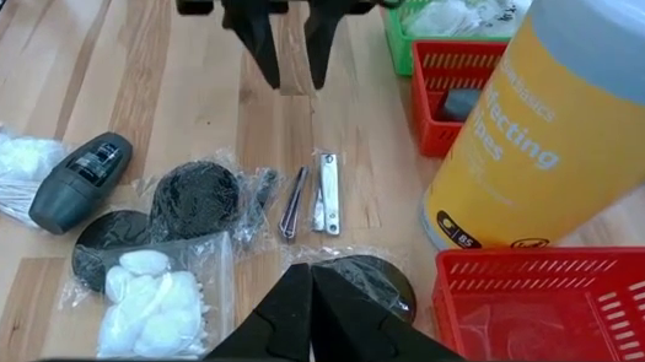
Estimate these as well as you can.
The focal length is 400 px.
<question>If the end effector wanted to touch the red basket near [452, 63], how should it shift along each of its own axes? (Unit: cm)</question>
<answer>right by 17.0 cm, up by 5.5 cm and forward by 33.3 cm</answer>
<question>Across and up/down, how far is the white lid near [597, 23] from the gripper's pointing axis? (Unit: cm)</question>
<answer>right by 12.3 cm and up by 7.1 cm</answer>
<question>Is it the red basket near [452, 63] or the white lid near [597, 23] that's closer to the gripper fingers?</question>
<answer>the white lid</answer>
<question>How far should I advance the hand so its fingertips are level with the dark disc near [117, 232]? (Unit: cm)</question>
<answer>21.4 cm</answer>
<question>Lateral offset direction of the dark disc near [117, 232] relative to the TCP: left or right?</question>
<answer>left</answer>
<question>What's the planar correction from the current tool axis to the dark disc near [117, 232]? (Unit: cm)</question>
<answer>left by 14.3 cm and down by 8.0 cm</answer>
